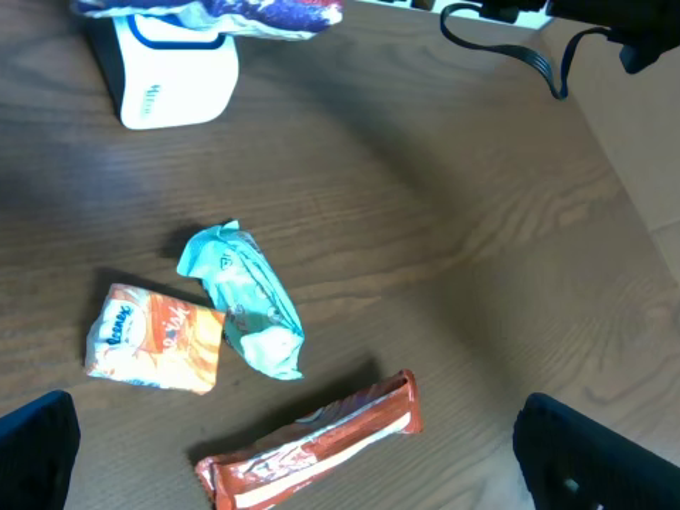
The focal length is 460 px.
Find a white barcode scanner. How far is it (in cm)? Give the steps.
Pixel: (169, 64)
Endpoints: (104, 76), (236, 61)
Apparent size = √((236 − 104)² + (76 − 61)²) = 133 px
Real size ≈ 9.6 cm
Distance from the camera = focal length × real size ÷ apparent size = 460 × 9.6 ÷ 133 = 33.2 cm
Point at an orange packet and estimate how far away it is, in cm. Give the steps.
Pixel: (153, 342)
Endpoints: (92, 327), (217, 351)
Apparent size = √((217 − 92)² + (351 − 327)²) = 127 px
Real size ≈ 7.4 cm
Distance from the camera = focal length × real size ÷ apparent size = 460 × 7.4 ÷ 127 = 26.8 cm
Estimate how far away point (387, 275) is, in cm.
43.1
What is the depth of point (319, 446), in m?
0.30
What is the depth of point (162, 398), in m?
0.29
